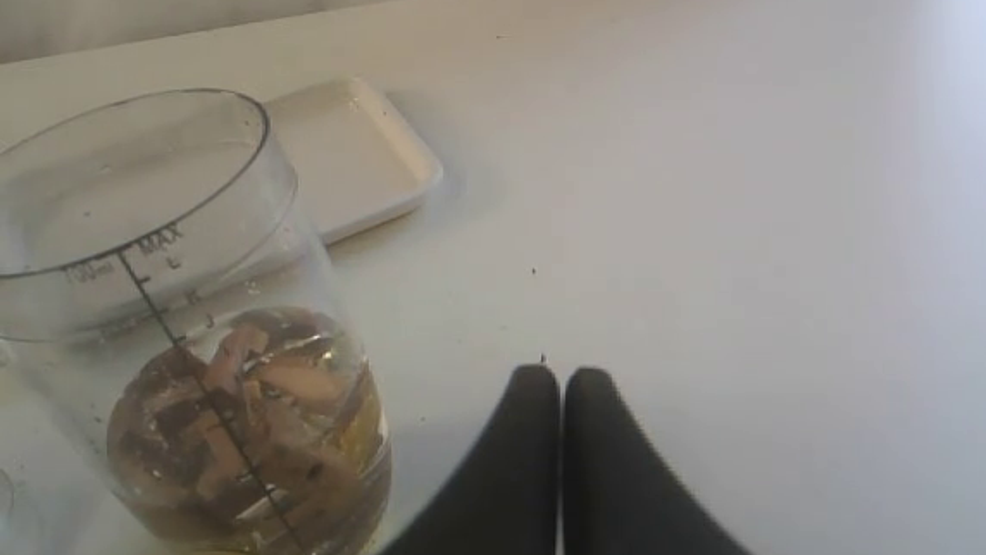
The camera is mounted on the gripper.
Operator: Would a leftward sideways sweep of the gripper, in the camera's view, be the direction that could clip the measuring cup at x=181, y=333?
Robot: yes
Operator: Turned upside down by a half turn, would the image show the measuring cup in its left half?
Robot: no
